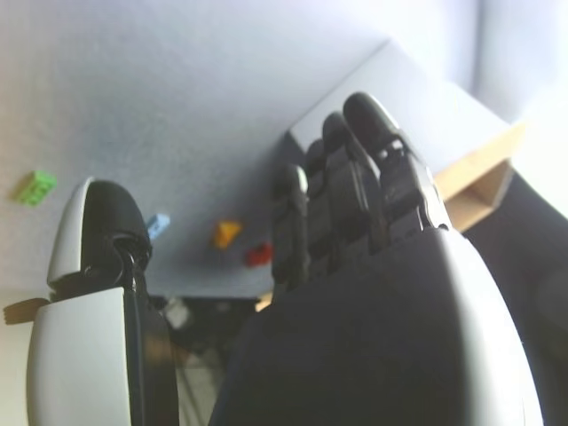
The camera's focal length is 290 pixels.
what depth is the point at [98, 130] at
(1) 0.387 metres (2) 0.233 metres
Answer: 2
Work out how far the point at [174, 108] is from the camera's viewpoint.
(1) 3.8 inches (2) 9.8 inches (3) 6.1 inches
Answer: 2
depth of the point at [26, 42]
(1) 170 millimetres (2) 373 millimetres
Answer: 1
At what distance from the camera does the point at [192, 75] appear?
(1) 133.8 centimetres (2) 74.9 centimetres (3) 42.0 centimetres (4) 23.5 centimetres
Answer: 4
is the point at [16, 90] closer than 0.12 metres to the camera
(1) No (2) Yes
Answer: 1
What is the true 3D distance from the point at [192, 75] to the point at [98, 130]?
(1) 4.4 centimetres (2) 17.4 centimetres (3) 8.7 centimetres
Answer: 3
